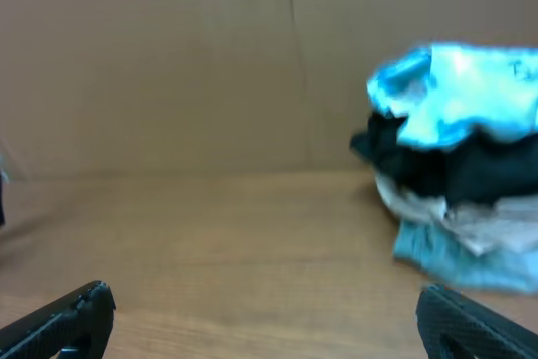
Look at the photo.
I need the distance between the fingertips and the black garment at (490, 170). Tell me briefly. 285 mm away.
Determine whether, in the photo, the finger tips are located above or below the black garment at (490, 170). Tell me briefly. The finger tips appear below the black garment at (490, 170) in the photo.
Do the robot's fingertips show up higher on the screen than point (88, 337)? Yes.
